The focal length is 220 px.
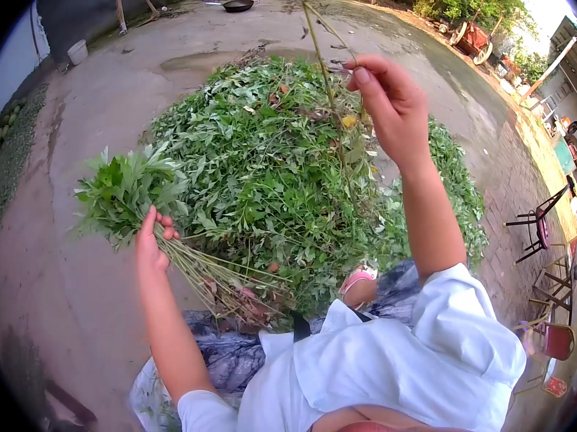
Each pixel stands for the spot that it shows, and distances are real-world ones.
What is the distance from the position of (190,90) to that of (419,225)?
4.211ft

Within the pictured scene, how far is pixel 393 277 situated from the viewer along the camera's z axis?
1.913 feet

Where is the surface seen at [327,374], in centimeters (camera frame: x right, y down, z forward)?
(4.4, 19.2, 21.2)

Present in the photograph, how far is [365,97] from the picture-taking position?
0.548 ft

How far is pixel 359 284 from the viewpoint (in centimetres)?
71.4

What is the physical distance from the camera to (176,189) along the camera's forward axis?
411mm

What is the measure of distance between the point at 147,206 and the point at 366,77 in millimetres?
374

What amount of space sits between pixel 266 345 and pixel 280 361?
143 mm

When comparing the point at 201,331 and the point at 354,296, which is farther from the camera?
the point at 354,296

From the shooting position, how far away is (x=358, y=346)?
0.230 m

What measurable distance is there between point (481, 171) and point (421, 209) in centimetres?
151.1

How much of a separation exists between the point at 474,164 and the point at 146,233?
1.769 metres

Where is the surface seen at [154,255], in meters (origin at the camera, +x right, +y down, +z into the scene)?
(-0.220, 0.065, 0.309)

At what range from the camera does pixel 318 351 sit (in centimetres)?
25.3

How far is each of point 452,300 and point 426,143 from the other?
18.7 cm

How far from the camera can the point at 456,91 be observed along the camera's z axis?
145.5cm

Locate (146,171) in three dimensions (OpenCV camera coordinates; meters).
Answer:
(-0.246, -0.075, 0.319)

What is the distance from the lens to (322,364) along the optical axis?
229 mm

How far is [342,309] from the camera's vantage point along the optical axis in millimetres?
403
